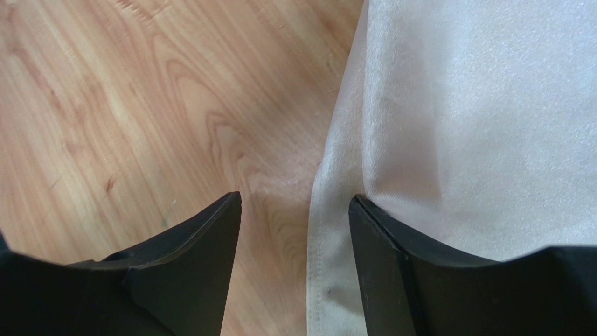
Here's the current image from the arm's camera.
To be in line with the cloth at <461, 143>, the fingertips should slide 8 cm right.
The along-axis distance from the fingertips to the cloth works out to 2 cm.
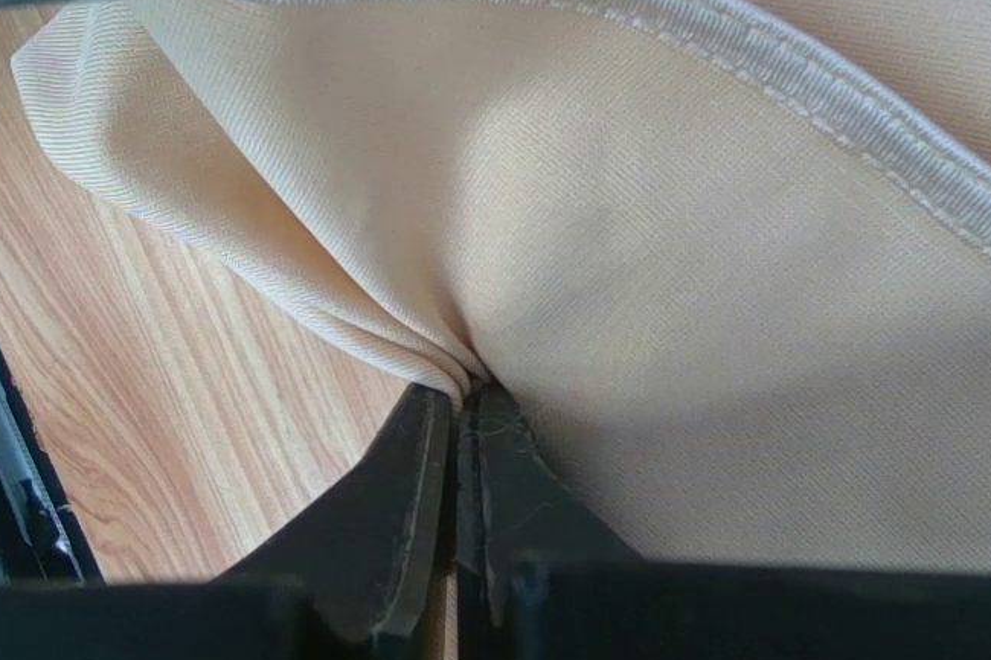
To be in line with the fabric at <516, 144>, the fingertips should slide 1 cm right.
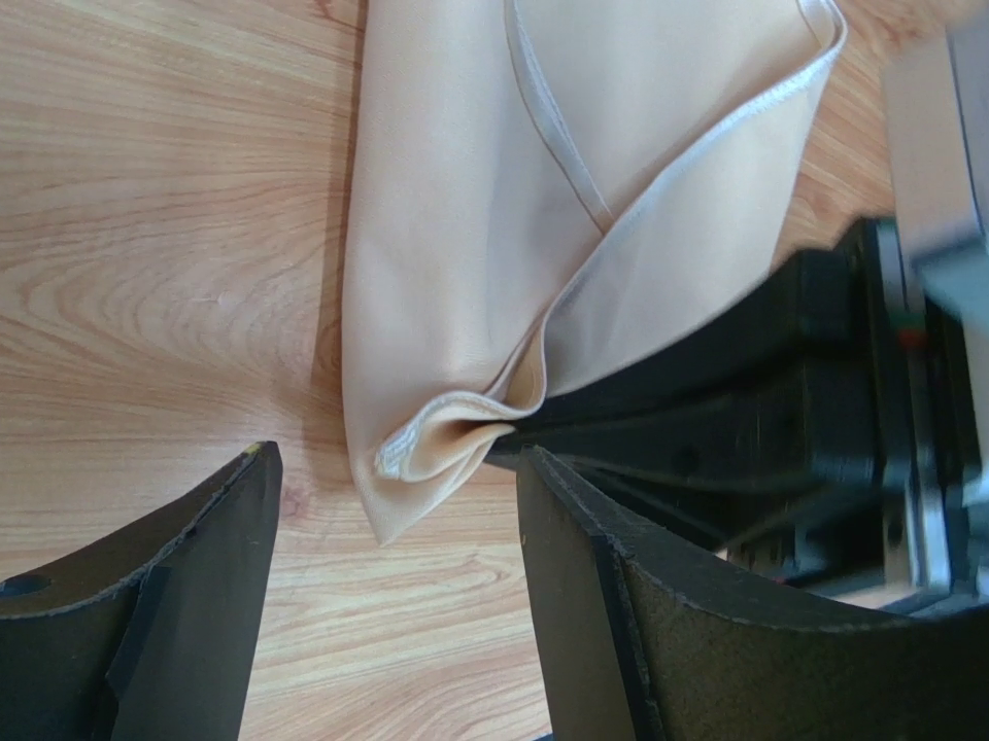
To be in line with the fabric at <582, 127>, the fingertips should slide 7 cm right.
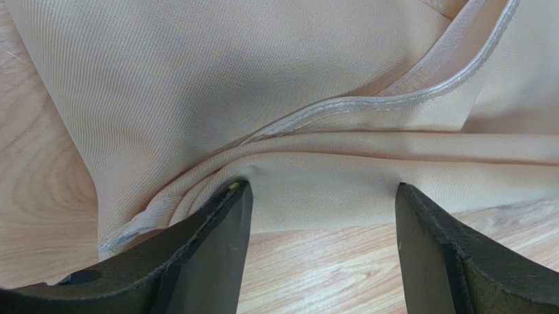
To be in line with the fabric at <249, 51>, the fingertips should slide 2 cm left.
